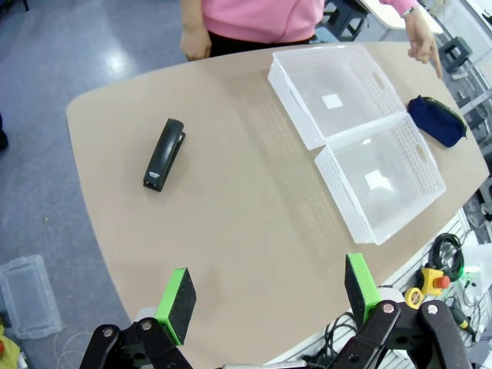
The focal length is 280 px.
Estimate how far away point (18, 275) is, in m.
1.02
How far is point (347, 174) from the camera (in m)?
0.57
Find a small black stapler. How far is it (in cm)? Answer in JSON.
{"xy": [171, 138], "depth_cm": 43.7}
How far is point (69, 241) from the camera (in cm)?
116.1
